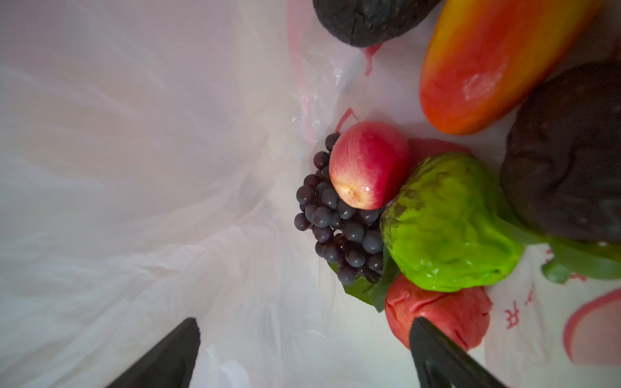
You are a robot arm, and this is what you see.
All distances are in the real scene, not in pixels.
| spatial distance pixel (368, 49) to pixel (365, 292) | 19 cm |
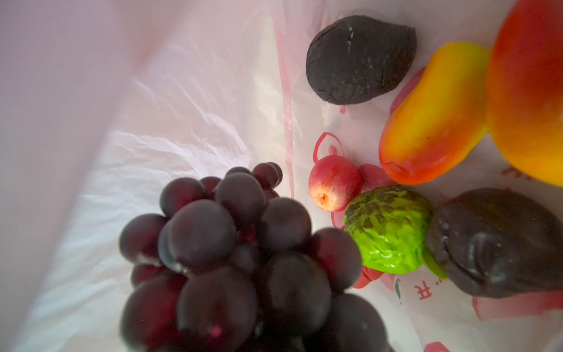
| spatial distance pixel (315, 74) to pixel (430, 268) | 18 cm |
